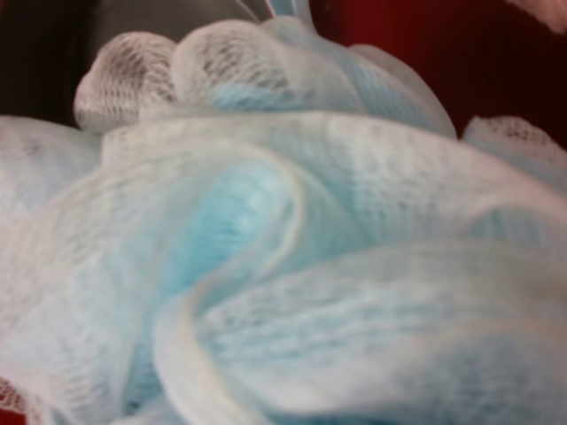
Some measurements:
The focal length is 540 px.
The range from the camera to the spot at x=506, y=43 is 30.1 cm.
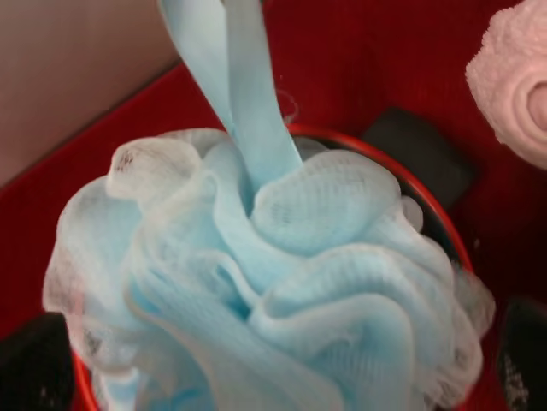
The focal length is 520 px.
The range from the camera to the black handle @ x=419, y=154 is 24.0 cm.
